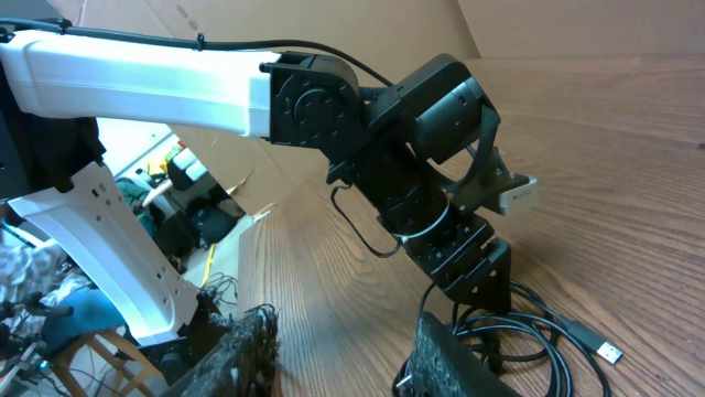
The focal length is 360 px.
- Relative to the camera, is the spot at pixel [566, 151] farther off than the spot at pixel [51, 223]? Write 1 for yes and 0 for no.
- 1
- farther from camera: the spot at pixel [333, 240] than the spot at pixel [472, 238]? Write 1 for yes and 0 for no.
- 1
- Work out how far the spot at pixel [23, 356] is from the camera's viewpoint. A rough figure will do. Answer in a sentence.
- It's 133 cm away.
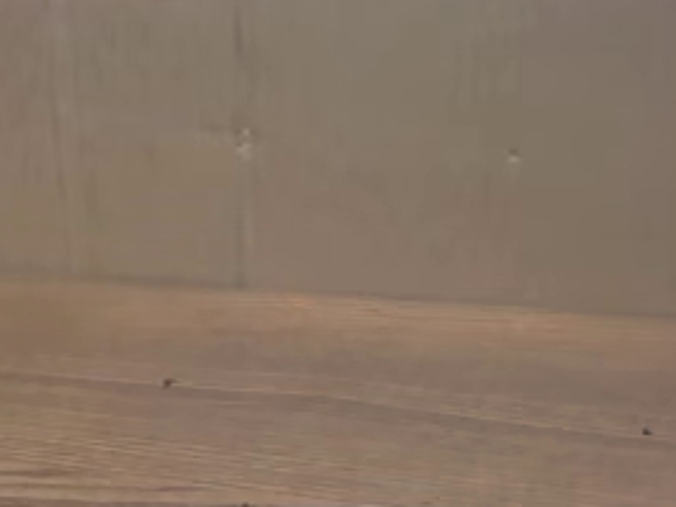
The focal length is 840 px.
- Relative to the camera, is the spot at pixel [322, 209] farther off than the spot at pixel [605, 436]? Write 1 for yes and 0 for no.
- 1
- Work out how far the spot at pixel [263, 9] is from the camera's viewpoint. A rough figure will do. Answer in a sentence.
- It's 59 cm away.
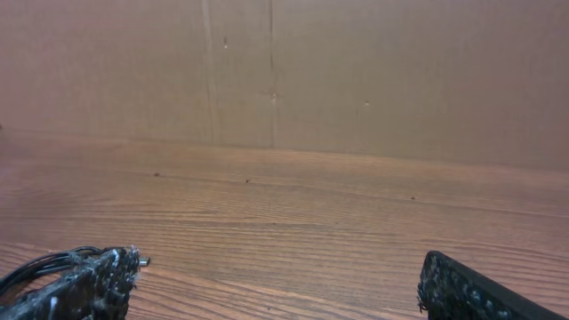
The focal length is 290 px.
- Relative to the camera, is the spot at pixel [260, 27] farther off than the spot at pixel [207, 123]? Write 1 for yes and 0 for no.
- 0
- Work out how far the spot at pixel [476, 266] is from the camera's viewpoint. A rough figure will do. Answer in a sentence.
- It's 33 cm away.
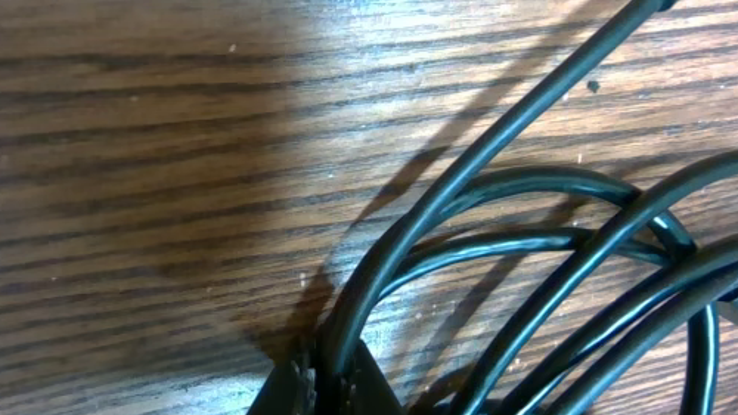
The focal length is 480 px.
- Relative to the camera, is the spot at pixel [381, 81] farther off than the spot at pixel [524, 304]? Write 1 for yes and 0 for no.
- 0
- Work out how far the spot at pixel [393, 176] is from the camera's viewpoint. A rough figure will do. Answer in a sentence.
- It's 9 cm away.
